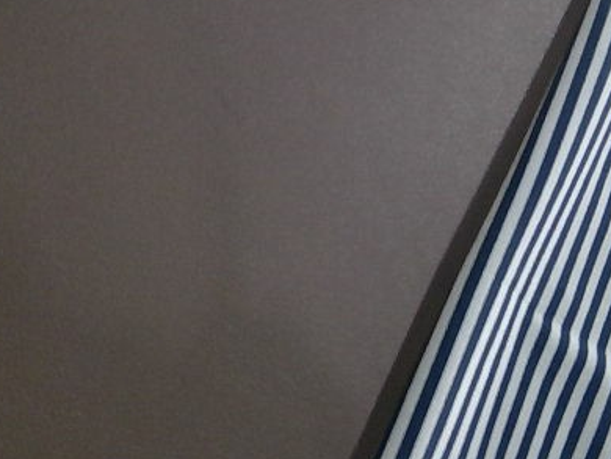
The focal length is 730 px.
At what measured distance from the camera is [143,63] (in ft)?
0.554

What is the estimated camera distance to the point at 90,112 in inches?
6.42

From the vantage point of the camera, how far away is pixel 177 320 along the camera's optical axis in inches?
6.43

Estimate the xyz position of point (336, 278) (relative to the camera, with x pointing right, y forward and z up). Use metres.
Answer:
(0.007, 0.177, -0.012)

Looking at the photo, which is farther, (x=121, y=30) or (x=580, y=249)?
(x=580, y=249)

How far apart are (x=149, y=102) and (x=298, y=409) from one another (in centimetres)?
7.8

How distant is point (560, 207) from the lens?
0.198 metres

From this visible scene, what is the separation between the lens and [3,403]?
5.86 inches

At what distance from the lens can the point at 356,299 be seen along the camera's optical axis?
0.178 metres

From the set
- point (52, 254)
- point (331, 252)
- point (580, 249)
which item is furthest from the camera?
point (580, 249)

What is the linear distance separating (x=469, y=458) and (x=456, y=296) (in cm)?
4.0

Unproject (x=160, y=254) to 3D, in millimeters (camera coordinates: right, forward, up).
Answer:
(-32, 164, -6)

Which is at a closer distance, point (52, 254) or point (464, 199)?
point (52, 254)

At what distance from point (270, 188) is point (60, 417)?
0.069m

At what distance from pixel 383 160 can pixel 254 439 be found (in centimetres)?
7.6

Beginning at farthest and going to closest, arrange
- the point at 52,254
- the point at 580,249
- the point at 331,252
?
the point at 580,249, the point at 331,252, the point at 52,254

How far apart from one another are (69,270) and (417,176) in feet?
0.290

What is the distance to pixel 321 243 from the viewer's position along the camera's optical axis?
177 mm

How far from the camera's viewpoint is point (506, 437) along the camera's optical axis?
0.591ft

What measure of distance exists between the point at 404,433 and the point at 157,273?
0.070m

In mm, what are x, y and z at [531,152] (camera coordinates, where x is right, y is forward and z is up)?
(62, 200, 21)

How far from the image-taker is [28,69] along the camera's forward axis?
6.30 inches

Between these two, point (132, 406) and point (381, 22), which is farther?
point (381, 22)
